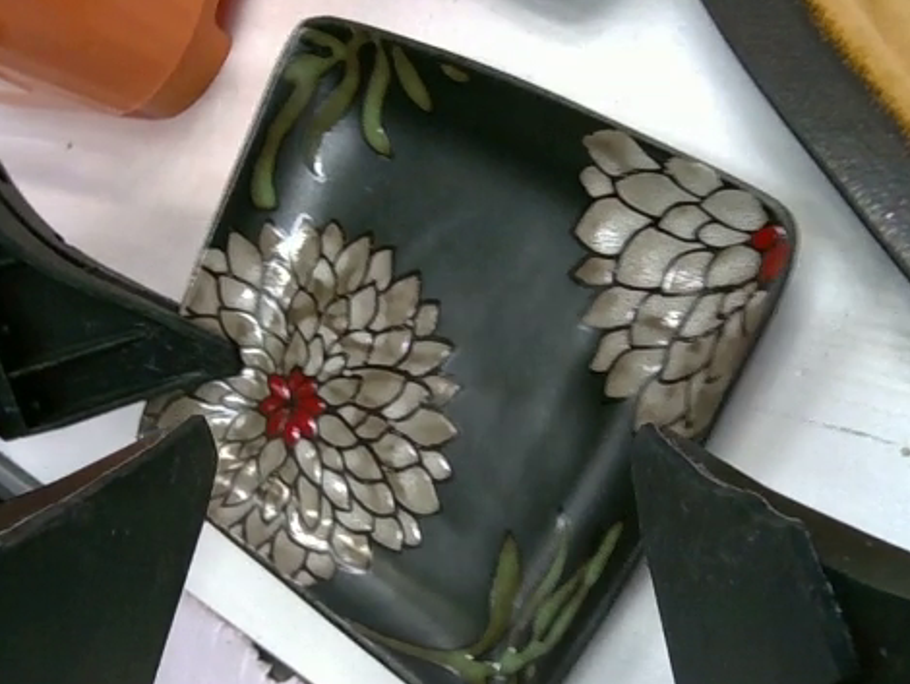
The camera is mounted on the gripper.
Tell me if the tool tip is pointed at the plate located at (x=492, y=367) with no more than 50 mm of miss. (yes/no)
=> no
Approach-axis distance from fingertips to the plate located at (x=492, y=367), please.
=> ~8.4 cm
